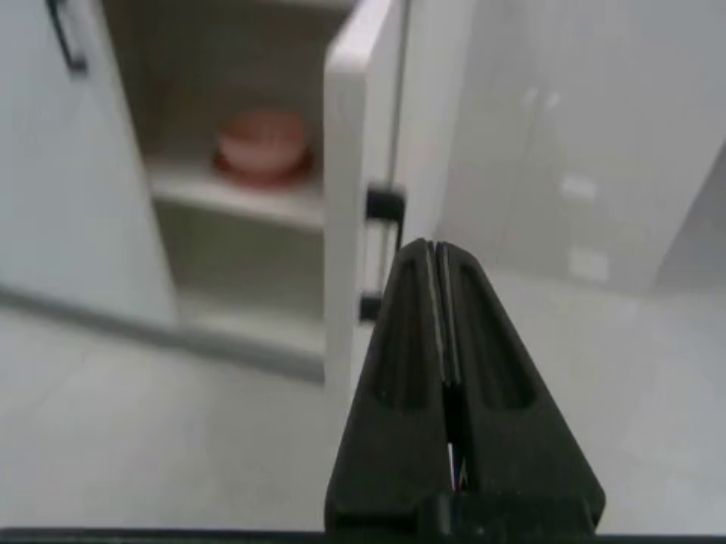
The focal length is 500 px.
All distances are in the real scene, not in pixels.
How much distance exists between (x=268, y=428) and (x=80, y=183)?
51.7 cm

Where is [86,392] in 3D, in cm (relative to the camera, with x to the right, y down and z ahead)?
(-52.1, 22.8, 97.3)

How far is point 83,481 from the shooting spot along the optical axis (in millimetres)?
840

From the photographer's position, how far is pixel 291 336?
0.92 metres

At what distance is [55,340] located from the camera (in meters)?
1.07

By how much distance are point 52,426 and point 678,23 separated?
1.38 m

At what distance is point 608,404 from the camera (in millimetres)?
992

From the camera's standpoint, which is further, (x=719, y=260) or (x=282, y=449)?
(x=719, y=260)

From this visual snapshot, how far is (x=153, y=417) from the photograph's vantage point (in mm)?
935

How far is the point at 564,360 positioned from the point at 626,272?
0.37 m

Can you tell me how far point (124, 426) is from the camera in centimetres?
92.0

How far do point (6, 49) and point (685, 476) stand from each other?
127.6cm

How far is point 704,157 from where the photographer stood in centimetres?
103.2

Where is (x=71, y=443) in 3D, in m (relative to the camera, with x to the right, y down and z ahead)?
(-0.504, 0.299, 0.893)

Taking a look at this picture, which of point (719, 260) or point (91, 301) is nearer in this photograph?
point (91, 301)

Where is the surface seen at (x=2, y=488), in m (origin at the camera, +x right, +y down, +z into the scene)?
(-0.576, 0.348, 0.832)

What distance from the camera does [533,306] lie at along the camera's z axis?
1.21 meters

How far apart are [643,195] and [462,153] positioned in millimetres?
440

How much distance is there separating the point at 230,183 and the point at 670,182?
0.96 meters

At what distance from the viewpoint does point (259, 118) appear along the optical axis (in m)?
0.83
